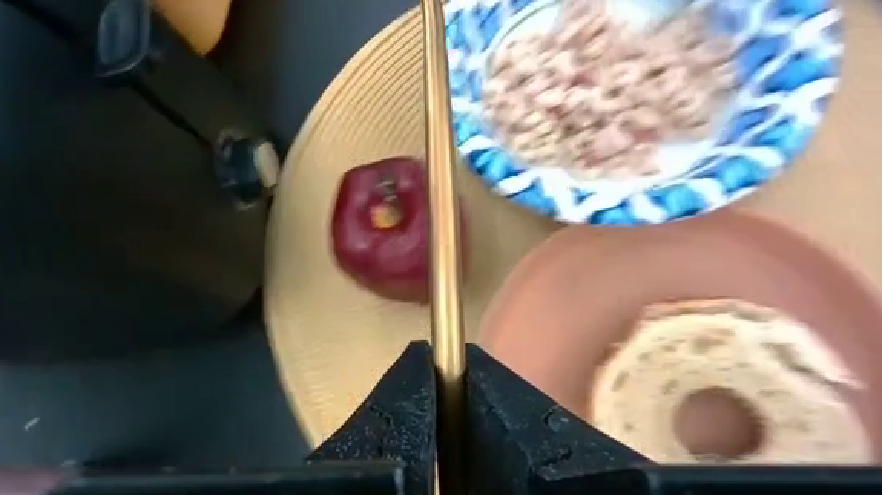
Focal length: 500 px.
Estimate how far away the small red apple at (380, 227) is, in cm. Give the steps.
True size ≈ 5.6 cm
Edges: (380, 161), (380, 295)
Size in the image = 295 - 161 = 134 px
Depth = focal length · true size / size in the image = 500 · 5.6 / 134 = 20.9 cm
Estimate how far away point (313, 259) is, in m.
0.288
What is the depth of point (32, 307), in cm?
20.2
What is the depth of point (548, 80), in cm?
26.7
